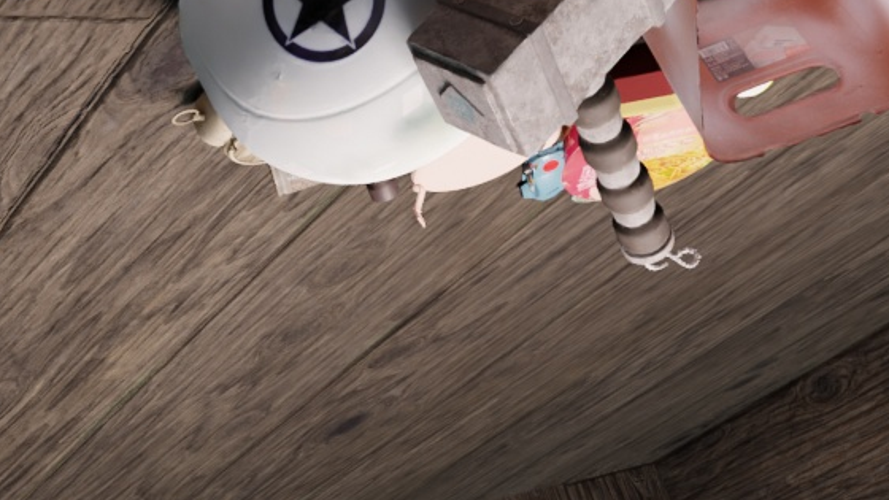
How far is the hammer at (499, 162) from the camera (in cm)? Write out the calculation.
Edge pixels: (373, 197), (651, 55)
Real span across the view: about 26.8 cm
Apparent span = sqrt((651 - 373)^2 + (197 - 55)^2) = 312 px
Focal length: about 1460 px
Depth = focal length * real span / apparent span = 1460 * 26.8 / 312 = 125.4 cm
